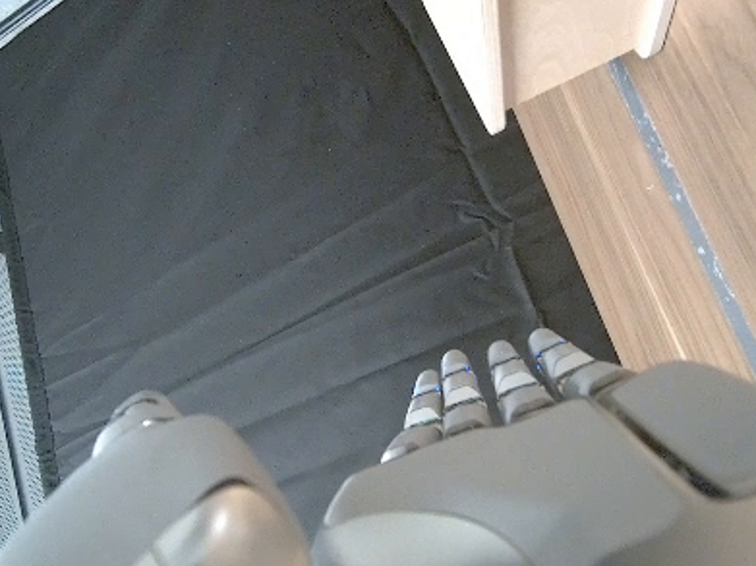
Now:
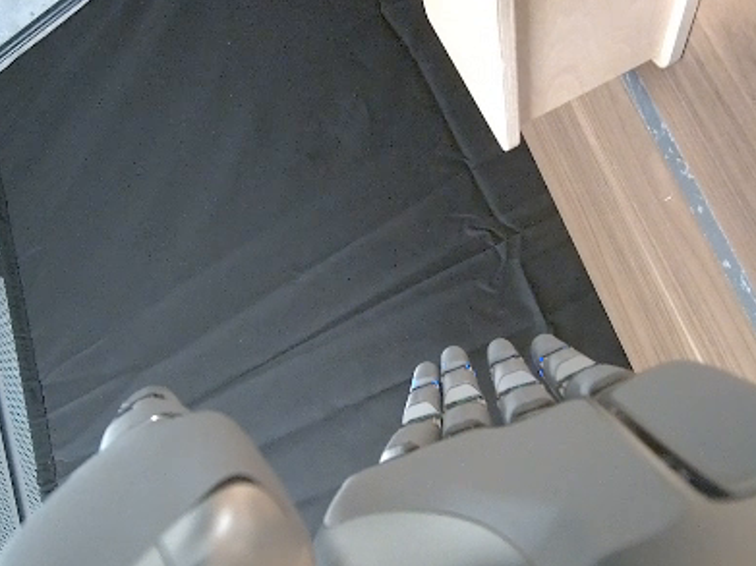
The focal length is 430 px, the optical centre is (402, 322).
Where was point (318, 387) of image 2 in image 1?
[311, 366]
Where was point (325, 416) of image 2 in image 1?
[318, 394]
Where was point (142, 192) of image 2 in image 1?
[142, 170]
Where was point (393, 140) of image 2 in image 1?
[391, 125]
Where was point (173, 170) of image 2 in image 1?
[173, 150]
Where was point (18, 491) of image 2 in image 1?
[17, 465]
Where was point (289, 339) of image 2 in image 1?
[284, 318]
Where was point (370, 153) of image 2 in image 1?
[368, 138]
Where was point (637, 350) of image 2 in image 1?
[621, 337]
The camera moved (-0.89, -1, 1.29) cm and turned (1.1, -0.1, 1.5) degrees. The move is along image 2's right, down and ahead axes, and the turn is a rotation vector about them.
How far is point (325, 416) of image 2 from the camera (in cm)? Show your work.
Same point in image 1: (318, 394)
Lens distortion: small, but non-square pixels can throw off triangulation
Depth by eye ≈ 58.1 cm
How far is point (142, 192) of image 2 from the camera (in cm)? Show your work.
Same point in image 1: (142, 170)
Lens distortion: small, but non-square pixels can throw off triangulation
Depth by eye ≈ 69.5 cm
